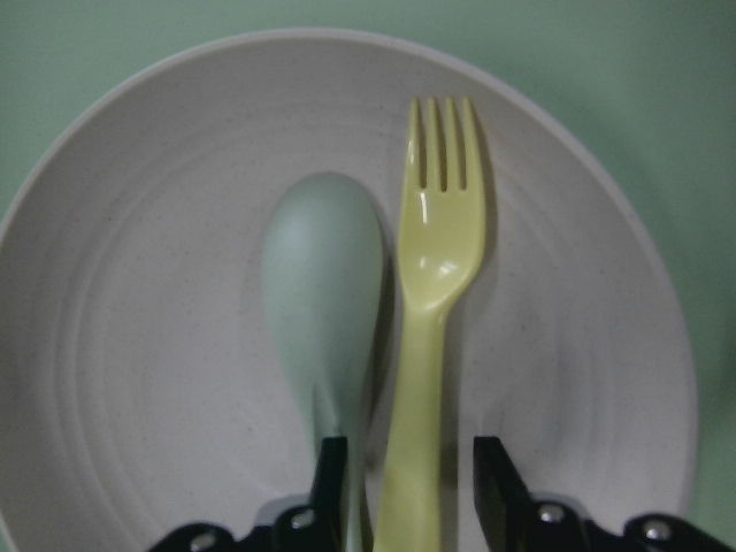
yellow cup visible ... no
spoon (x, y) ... (x=321, y=263)
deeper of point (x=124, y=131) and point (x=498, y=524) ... point (x=124, y=131)
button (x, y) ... button not visible
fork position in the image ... (x=442, y=230)
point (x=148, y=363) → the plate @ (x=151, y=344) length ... 0.6 cm
